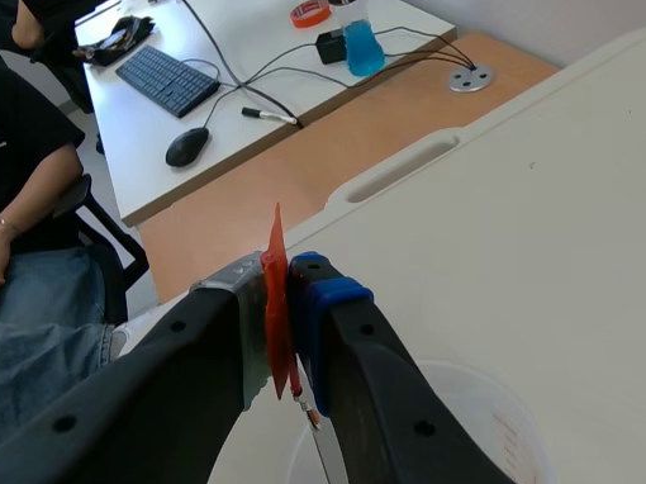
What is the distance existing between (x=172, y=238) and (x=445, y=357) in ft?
1.995

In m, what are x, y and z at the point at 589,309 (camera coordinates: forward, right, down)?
(0.276, 0.152, 0.039)

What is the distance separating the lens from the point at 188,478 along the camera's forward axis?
0.086 meters

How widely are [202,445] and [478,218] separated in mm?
290

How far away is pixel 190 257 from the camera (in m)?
0.758

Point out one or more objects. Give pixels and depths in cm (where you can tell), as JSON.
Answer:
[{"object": "keyboard", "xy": [170, 80], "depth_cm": 113.6}, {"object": "orange handle", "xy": [275, 292], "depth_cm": 11.6}, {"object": "clear beaker", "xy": [480, 432]}, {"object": "plate", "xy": [328, 463]}]

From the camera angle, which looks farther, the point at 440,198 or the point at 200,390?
the point at 440,198

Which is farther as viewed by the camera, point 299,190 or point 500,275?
point 299,190

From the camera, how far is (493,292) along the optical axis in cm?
30.3

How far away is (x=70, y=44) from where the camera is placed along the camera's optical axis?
2106 millimetres

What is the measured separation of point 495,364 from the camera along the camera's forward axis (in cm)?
27.4

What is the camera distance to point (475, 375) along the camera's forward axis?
18.4cm

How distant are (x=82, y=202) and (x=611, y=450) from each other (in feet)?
3.644

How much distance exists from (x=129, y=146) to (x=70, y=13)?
1.190 ft

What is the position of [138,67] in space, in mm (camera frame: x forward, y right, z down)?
(1247, -456, -431)

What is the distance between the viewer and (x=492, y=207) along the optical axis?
34.5cm

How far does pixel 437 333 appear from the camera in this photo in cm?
29.8

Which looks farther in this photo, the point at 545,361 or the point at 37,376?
the point at 37,376
